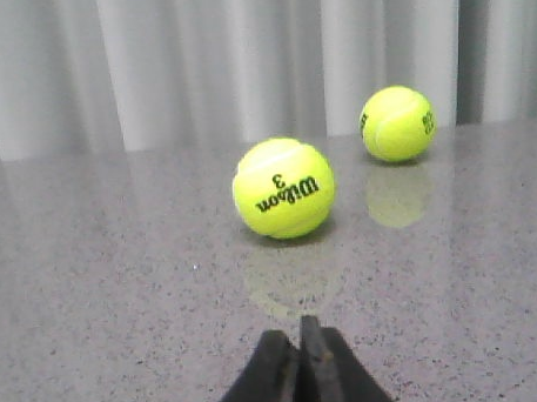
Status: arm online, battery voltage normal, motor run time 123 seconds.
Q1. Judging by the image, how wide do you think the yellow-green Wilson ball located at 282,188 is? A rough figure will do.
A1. 7 centimetres

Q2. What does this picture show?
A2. It shows two yellow-green tennis balls on a speckled grey surface, with a dark gripper tip at the bottom edge.

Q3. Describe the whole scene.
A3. Two bright yellow-green tennis balls rest on a speckled, slightly shiny grey surface, one nearer the camera and the other farther back on the right. Behind them is a pale grey backdrop with vertical folds or ridges. The dark tip of what looks like a gripper pokes in at the bottom edge.

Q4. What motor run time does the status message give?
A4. The motor run time is 123 seconds.

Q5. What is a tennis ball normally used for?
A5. It is normally hit back and forth with rackets in a game of tennis.

